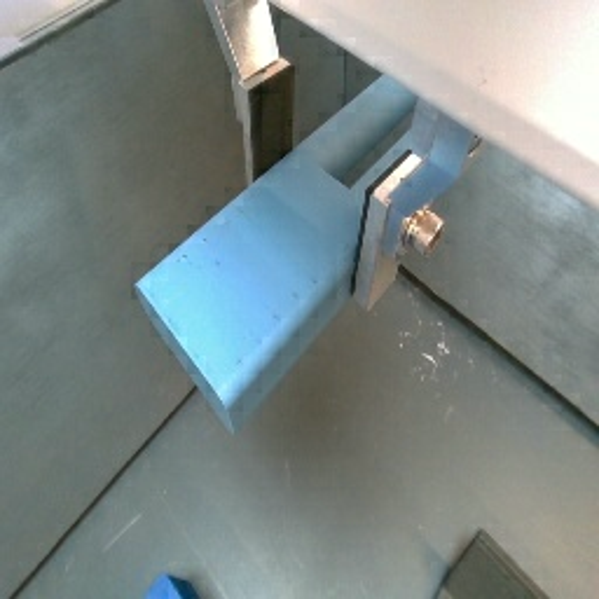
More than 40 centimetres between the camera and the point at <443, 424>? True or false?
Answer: False
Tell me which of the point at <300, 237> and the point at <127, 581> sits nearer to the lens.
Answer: The point at <300, 237>
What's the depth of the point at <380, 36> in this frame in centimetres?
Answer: 7.2 centimetres
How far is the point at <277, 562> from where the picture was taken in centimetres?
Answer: 25.3 centimetres
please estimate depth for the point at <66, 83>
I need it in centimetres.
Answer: 24.5 centimetres
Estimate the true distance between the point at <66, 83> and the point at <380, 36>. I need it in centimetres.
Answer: 25.3 centimetres
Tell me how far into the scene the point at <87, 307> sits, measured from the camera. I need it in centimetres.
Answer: 25.9 centimetres
